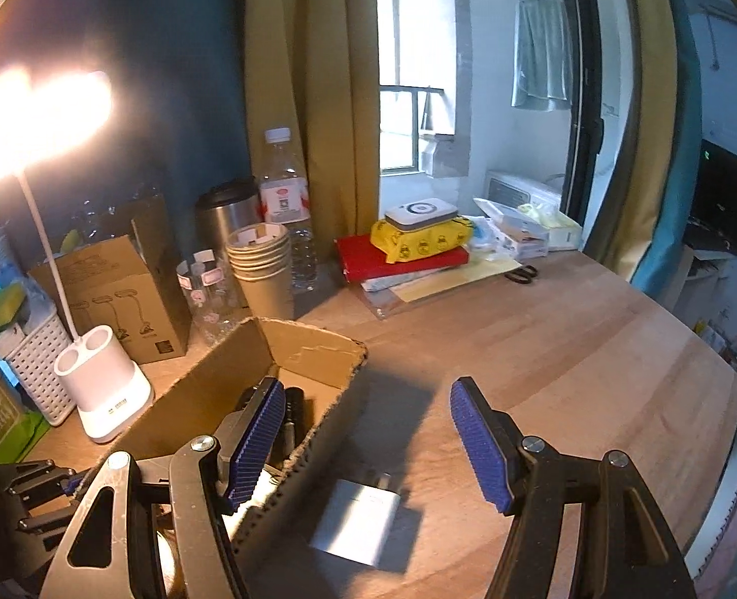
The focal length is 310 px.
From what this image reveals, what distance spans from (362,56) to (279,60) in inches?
4.16

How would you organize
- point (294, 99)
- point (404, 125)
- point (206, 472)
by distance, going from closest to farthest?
point (206, 472)
point (294, 99)
point (404, 125)

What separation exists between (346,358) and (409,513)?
138 millimetres

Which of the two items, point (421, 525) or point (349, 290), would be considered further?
point (349, 290)

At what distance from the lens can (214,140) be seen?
0.324 m

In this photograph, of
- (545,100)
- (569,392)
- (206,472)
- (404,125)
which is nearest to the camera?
(206,472)

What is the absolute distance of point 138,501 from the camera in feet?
0.173

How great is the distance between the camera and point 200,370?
23.5 centimetres

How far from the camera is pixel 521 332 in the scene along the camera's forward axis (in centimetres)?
34.3

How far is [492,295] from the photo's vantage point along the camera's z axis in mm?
409

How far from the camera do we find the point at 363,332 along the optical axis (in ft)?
1.190

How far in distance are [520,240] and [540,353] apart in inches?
8.60

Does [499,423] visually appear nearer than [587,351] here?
Yes

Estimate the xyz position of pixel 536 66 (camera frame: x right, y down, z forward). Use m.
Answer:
(0.923, -1.280, 1.178)

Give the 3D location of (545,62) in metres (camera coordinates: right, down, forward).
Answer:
(0.952, -1.267, 1.113)

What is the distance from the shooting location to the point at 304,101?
0.349 metres

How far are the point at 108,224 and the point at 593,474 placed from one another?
1.477ft

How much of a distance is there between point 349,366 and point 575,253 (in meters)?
0.492

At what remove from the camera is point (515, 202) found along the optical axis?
2.021 metres

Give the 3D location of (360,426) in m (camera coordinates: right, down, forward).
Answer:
(-0.007, 0.111, 0.259)

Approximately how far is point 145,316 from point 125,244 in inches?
3.86

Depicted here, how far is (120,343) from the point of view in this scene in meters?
0.292

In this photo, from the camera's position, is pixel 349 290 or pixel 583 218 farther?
pixel 583 218
